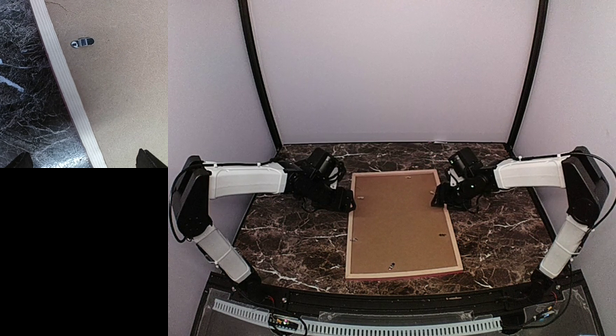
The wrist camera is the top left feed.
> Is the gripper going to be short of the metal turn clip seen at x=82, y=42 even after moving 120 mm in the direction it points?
No
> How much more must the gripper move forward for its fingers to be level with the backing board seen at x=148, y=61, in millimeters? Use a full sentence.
The gripper's remaining advance to be level with the backing board seen at x=148, y=61 is 102 mm.
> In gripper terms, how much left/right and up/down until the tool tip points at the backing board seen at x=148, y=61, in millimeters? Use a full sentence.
You point straight at the backing board seen at x=148, y=61 after moving 76 mm right and 38 mm up.
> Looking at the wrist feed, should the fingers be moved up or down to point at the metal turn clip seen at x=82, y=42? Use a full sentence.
Pointing the TCP at the metal turn clip seen at x=82, y=42 means moving it in the image up.
